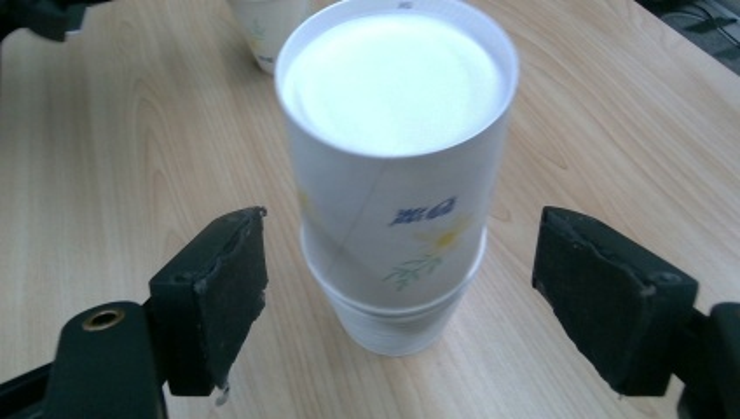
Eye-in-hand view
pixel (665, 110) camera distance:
303 mm.
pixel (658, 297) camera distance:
62 mm.
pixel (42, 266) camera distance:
267 mm.
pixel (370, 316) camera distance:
146 mm.
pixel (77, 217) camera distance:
285 mm.
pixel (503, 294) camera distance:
240 mm.
